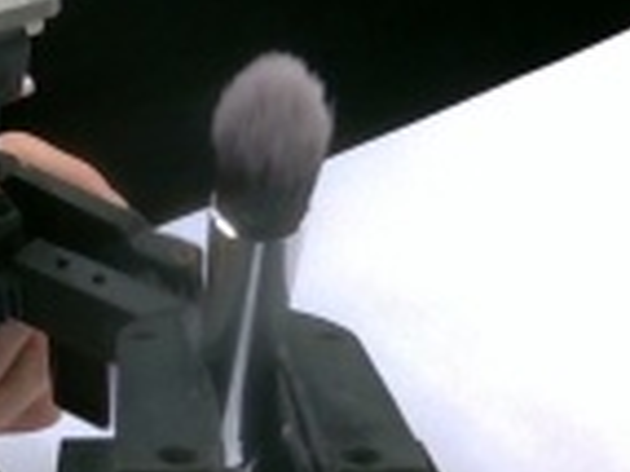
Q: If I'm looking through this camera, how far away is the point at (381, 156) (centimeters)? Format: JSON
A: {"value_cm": 54.1}
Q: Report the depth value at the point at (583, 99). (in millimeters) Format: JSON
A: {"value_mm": 534}
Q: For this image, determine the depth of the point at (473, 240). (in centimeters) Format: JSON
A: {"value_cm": 43.7}
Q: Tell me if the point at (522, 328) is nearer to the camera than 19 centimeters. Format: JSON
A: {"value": false}
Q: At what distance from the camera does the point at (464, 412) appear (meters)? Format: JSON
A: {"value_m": 0.336}
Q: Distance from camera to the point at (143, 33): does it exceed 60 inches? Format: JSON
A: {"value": false}
